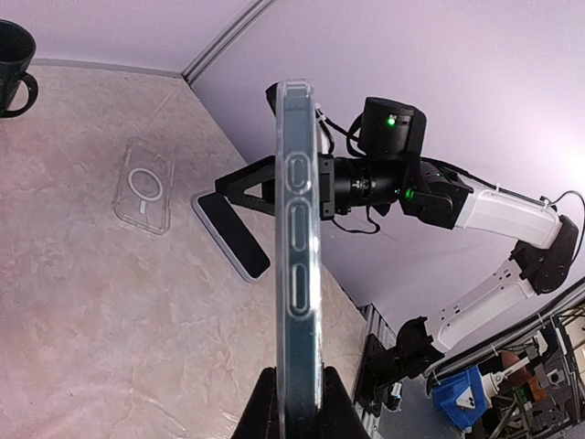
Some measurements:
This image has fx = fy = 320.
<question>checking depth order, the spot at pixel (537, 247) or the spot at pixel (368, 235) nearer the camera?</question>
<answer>The spot at pixel (537, 247).</answer>
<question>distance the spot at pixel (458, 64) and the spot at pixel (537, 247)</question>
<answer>Approximately 16.4 inches.</answer>
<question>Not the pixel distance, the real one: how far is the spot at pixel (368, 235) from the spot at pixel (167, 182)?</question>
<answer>Approximately 18.4 inches.</answer>
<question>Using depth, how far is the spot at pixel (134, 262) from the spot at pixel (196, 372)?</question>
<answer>Approximately 5.3 inches.</answer>
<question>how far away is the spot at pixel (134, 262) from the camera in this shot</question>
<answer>Approximately 12.8 inches.</answer>
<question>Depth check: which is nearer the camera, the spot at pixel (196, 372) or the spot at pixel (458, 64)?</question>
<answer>The spot at pixel (196, 372).</answer>
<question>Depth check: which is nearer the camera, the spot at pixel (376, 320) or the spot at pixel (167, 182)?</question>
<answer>The spot at pixel (167, 182).</answer>
